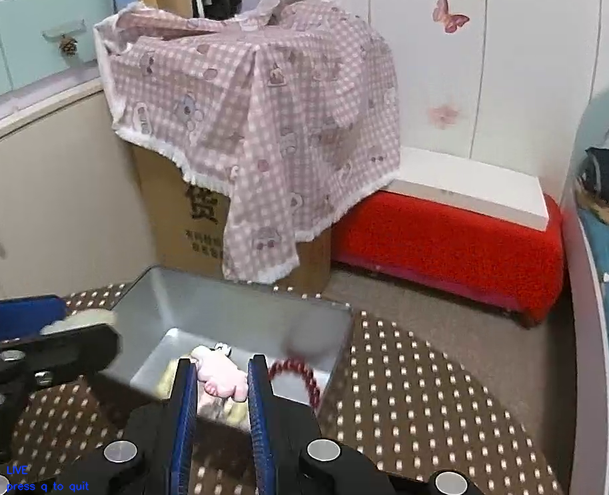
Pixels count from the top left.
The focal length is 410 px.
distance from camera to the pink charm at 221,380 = 13.2 centimetres
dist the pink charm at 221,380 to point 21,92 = 101.5 centimetres
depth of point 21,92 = 78.0 centimetres
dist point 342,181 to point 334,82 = 27.3 centimetres
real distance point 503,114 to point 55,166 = 139.1 centimetres
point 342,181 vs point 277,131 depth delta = 31.7 centimetres
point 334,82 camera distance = 100.9 centimetres
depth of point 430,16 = 119.0 centimetres
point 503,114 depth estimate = 127.4 centimetres
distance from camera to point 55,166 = 83.1 centimetres
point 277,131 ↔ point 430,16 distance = 82.6 centimetres
